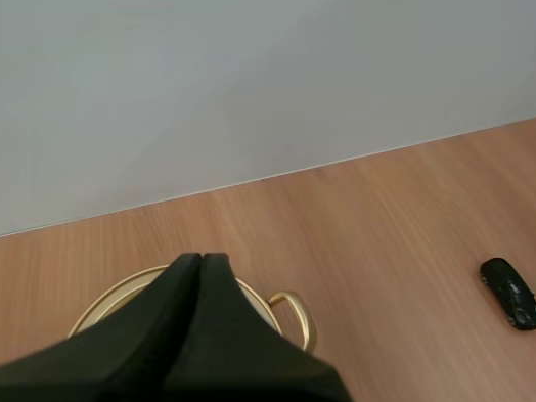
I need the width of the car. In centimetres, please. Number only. 2.9
